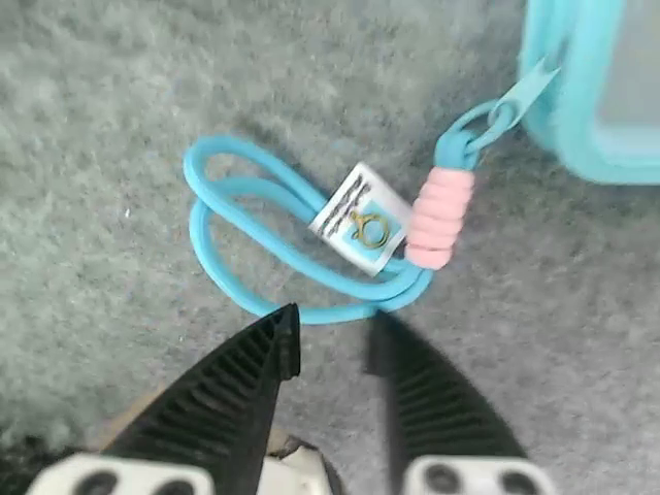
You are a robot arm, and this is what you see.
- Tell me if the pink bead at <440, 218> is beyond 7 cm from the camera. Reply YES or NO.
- YES
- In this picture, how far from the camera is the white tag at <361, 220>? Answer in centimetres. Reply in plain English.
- From the lens, the white tag at <361, 220> is about 16.0 cm away.
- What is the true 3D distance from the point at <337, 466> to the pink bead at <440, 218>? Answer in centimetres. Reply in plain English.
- The vector from the point at <337, 466> to the pink bead at <440, 218> has a length of 12.9 cm.
